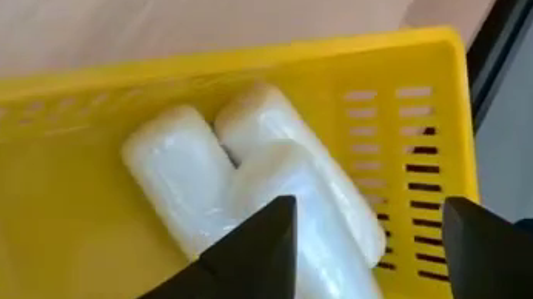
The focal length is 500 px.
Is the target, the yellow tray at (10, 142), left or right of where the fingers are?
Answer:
For alignment with the yellow tray at (10, 142), the direction of travel is left.
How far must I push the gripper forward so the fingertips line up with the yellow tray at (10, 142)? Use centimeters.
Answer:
Looking down the gripper's axis, the fingertips are behind the yellow tray at (10, 142) by 4.0cm.
